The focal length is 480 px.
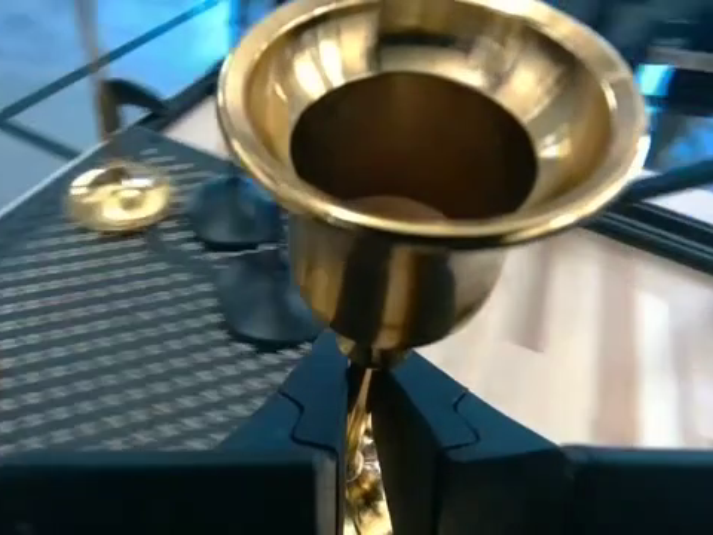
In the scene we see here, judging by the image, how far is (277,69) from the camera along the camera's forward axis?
74 mm

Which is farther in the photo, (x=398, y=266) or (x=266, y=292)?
(x=266, y=292)

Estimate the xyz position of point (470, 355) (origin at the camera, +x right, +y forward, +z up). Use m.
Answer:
(0.105, 0.460, -0.083)

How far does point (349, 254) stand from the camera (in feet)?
0.204

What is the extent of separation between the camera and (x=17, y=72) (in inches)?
82.71

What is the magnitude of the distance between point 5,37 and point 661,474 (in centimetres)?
311.9

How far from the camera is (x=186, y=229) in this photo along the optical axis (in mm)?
305

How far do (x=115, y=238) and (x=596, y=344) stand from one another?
1.496 ft

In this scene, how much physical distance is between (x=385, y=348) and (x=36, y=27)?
3.173 meters

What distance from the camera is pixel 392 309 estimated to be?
0.070 metres

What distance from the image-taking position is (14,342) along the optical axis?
228 millimetres

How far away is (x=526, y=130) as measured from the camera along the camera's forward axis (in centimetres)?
7.9

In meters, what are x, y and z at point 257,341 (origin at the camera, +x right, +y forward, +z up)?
(-0.053, 0.254, -0.039)

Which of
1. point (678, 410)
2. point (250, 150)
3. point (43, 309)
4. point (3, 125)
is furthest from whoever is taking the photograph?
point (3, 125)

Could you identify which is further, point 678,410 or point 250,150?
point 678,410

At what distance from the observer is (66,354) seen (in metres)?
0.230

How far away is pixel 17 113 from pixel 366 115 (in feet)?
7.841

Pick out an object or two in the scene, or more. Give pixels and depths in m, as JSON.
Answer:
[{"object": "gold candle stick holder", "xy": [424, 149], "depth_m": 0.086}]
